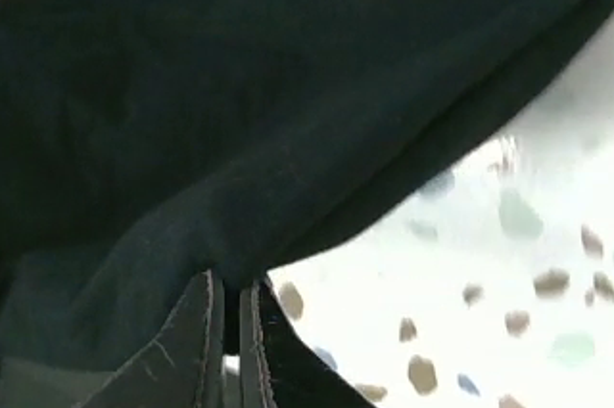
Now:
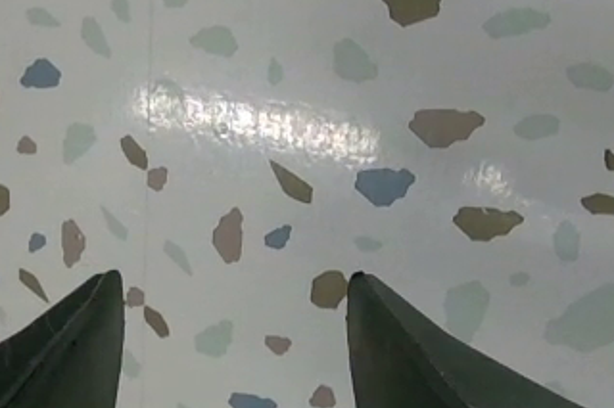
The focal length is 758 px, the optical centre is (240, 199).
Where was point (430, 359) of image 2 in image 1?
on the gripper
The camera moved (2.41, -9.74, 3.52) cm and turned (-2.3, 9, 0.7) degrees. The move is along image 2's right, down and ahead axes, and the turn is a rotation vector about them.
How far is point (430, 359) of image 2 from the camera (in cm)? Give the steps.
In image 1: it moves with the camera, so can't triangulate
Estimated depth: about 10.1 cm
